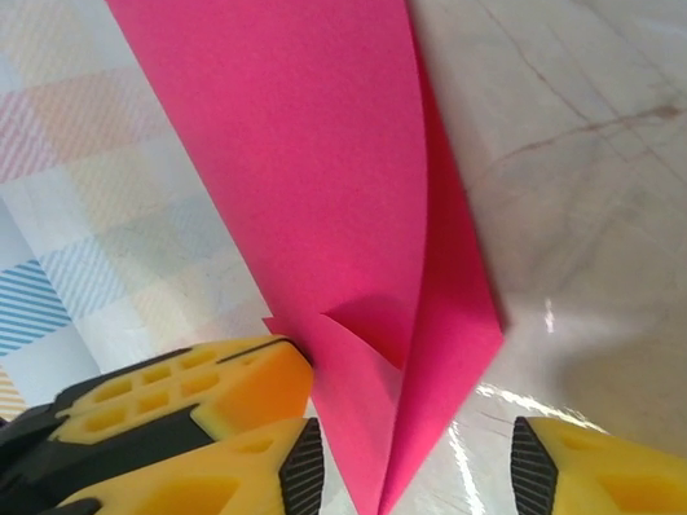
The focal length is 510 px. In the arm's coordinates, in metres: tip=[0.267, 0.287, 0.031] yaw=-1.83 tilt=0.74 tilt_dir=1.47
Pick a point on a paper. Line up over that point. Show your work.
Paper: pixel (274, 45)
Spot straight below the gripper: (481, 380)
Error right in the picture ≈ -0.053 m
Error up in the picture ≈ 0.060 m
Picture right, in the arm's axes = (cos(yaw), sin(yaw)) = (cos(-1.83), sin(-1.83)) = (-0.256, -0.967)
Picture up, in the arm's axes = (-sin(yaw), cos(yaw)) = (0.967, -0.256)
Move = error right × picture right + error up × picture up = -0.053 × (-0.256, -0.967) + 0.060 × (0.967, -0.256) = (0.072, 0.036) m
Target = tip + move = (0.267, 0.287) + (0.072, 0.036) = (0.339, 0.323) m
Length of the move = √(0.072² + 0.036²) = 0.080 m
Lined up to begin with (within 0.02 m)? 0.080 ≥ 0.02, so no
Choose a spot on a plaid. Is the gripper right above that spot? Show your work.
Plaid: pixel (136, 262)
Spot straight below the gripper: (481, 380)
Error right in the picture ≈ -0.209 m
Error up in the picture ≈ -0.059 m (measured in the arm's xy plane; from this camera angle, the point appears above the landing spot)
Picture right, in the arm's axes = (cos(yaw), sin(yaw)) = (cos(-1.83), sin(-1.83)) = (-0.256, -0.967)
Picture up, in the arm's axes = (-sin(yaw), cos(yaw)) = (0.967, -0.256)
Move = error right × picture right + error up × picture up = -0.209 × (-0.256, -0.967) + (-0.059) × (0.967, -0.256) = (-0.004, 0.217) m
Target = tip + move = (0.267, 0.287) + (-0.004, 0.217) = (0.263, 0.504) m
Length of the move = √((-0.004)² + 0.217²) = 0.217 m
Lined up (within 0.02 m)? 0.217 ≥ 0.02, so no
